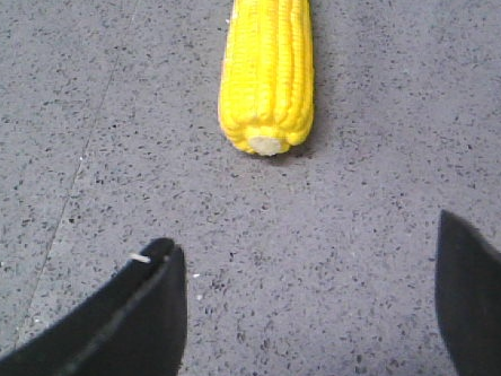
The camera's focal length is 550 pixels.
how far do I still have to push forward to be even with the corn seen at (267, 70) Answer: Estimated 18.0cm.
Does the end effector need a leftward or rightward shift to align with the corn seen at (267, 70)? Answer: Left!
